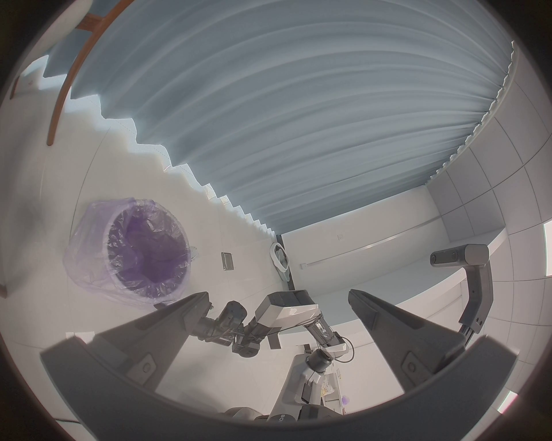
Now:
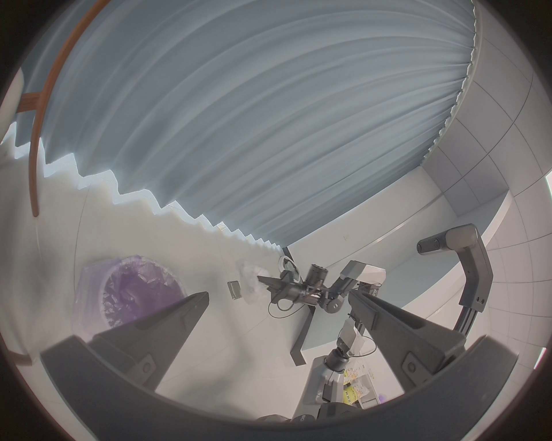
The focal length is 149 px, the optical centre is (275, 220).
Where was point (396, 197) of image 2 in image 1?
[395, 209]
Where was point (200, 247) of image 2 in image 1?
[201, 214]
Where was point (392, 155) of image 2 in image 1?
[401, 167]
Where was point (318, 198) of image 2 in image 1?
[322, 191]
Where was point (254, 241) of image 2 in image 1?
[252, 221]
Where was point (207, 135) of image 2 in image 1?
[235, 106]
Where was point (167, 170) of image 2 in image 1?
[187, 131]
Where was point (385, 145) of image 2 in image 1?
[396, 156]
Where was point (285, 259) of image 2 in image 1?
[277, 246]
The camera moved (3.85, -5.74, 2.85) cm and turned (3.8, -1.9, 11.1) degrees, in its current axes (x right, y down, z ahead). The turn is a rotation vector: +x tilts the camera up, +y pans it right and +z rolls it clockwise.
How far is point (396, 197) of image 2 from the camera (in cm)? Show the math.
Match in image 1: (395, 209)
Lens distortion: too large to triangulate
Depth by eye ≈ 187.8 cm
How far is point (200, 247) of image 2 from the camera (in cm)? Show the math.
Match in image 1: (201, 214)
Lens distortion: too large to triangulate
Depth by eye ≈ 81.0 cm
